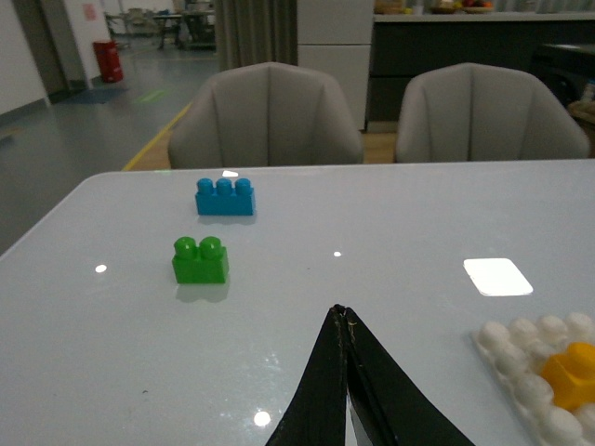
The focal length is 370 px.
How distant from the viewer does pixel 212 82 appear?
940mm

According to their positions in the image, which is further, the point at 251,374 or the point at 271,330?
the point at 271,330

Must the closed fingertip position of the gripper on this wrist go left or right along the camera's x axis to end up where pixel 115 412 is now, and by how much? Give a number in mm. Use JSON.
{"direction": "left", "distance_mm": 175}

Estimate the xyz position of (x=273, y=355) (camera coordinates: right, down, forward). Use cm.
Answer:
(-2.5, 13.3, 38.7)

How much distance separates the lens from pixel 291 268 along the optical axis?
0.518 meters

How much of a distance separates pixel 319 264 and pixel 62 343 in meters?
0.323

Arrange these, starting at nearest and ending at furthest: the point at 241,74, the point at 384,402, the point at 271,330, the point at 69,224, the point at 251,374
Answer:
the point at 384,402 → the point at 251,374 → the point at 271,330 → the point at 69,224 → the point at 241,74

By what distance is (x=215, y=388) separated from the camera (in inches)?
13.88

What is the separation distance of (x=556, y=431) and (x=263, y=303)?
0.999 ft

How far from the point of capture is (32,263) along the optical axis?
1.772ft

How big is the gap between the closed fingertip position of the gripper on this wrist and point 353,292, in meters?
0.382

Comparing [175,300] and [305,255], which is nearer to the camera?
[175,300]

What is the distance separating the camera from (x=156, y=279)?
498mm

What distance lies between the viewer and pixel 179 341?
1.334 ft

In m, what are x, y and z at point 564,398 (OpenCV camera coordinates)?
(0.220, 0.140, 0.303)

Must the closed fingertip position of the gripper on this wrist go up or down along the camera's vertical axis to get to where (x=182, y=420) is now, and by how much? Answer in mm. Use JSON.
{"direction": "down", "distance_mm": 149}

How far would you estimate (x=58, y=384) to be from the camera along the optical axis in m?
0.365

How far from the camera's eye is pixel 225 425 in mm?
321

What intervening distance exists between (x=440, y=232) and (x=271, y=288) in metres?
0.293

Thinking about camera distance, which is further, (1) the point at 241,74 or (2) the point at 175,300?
(1) the point at 241,74

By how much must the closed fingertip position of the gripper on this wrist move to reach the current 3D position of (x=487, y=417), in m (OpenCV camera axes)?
(0.157, 0.144, 0.219)

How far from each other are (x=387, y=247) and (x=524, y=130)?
2.149 feet

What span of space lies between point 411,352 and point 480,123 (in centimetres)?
79.8

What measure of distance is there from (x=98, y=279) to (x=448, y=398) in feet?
1.478

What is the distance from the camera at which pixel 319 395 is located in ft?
0.224

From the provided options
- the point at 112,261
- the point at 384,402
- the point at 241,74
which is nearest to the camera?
the point at 384,402

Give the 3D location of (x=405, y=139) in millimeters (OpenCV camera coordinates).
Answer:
(270, -221, 922)
